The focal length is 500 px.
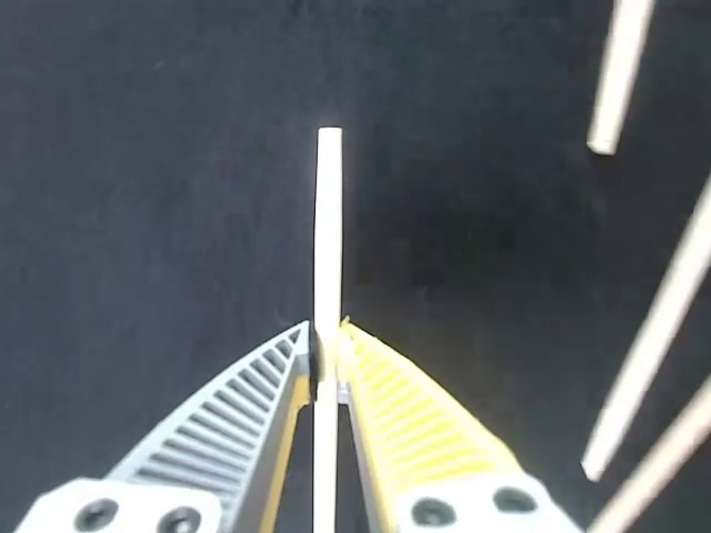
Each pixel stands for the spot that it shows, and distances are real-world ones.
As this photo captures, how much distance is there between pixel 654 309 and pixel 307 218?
10.2cm

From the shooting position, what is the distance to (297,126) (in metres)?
0.12

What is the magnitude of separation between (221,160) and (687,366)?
0.15 meters

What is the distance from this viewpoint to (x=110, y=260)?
140 millimetres

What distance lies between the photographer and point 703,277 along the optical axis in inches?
5.49

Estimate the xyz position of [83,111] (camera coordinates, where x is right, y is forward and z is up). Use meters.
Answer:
(-0.062, 0.121, 0.036)

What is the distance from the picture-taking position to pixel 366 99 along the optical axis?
0.392 feet

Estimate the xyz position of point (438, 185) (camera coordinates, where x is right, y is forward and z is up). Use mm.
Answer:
(24, 129, 19)

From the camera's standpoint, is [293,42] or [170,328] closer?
[293,42]

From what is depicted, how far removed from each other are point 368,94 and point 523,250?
0.06m

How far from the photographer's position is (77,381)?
0.16 meters

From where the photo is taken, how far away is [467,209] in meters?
0.13

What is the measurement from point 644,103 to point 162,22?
11.2cm

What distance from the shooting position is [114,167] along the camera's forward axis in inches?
5.03

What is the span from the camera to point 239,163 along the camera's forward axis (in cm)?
12.7

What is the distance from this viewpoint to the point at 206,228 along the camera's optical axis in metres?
0.14

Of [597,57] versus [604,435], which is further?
[604,435]

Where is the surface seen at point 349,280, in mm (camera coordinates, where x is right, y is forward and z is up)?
(2, 141, -5)

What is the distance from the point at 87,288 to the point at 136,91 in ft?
0.19

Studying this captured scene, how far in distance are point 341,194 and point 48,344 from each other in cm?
10.1
